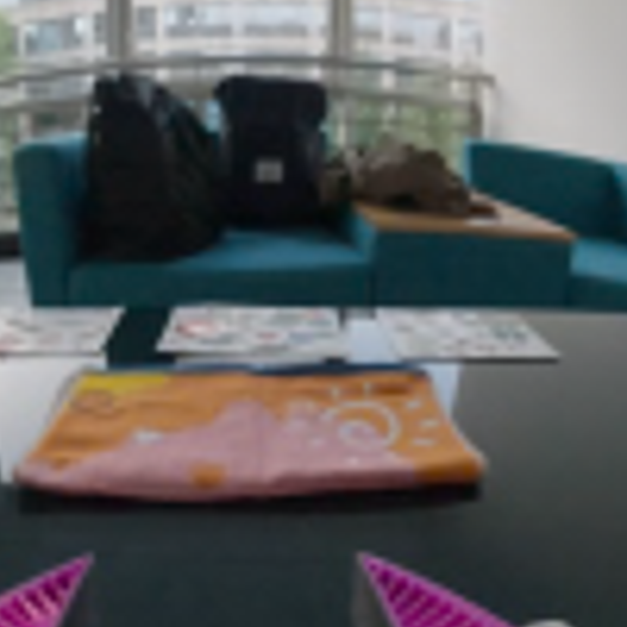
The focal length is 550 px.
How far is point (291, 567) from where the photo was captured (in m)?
0.30

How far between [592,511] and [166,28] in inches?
123.68

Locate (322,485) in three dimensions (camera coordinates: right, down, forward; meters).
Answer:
(0.009, 0.117, 0.365)

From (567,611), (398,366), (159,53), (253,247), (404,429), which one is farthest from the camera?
(159,53)

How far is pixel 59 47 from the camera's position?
265.9 centimetres

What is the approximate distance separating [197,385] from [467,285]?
0.74 m

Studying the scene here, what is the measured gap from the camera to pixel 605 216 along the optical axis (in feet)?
5.59

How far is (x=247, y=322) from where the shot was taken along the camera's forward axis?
665 millimetres

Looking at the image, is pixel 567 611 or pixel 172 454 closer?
pixel 567 611

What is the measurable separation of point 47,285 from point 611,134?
1988 millimetres

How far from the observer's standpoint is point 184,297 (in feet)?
3.37

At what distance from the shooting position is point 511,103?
2602mm

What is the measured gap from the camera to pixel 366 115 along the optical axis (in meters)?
2.95

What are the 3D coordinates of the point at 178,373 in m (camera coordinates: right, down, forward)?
(-0.127, 0.056, 0.508)

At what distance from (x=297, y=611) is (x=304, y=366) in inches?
11.81

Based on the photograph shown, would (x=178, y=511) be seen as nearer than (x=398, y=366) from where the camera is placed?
Yes

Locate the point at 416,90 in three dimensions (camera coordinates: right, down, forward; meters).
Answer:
(0.628, -1.260, 2.915)

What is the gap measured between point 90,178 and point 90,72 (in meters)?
2.15

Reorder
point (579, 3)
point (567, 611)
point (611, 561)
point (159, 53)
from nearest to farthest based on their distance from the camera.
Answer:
1. point (567, 611)
2. point (611, 561)
3. point (579, 3)
4. point (159, 53)

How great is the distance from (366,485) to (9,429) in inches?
11.79

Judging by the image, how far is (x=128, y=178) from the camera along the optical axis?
0.99 meters

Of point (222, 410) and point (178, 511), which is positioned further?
point (222, 410)

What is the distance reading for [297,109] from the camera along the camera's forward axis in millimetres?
1410
